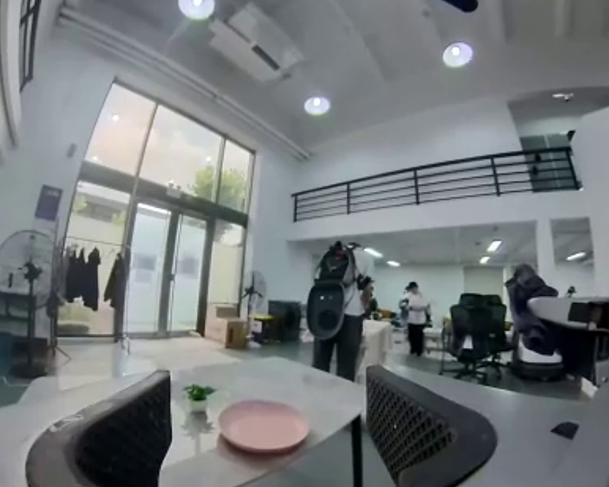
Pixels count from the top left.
Give me the range from the camera to pixel 398,144. Use m. Roughly is fine. Reply in plain English.
The camera is 5.0 meters from pixel 398,144.

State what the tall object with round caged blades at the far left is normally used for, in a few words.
Blowing air to cool people

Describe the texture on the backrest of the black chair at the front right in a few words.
Mesh-like grid of small holes

Quick one: the plate at 265,426 or pixel 147,130, which is farther out from the camera? Reply in plain English.
Pixel 147,130 is more distant.

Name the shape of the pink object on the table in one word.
Round

depth from camera for pixel 100,352
Use m. Roughly is fine. Reply in plain English.
About 2.4 meters.

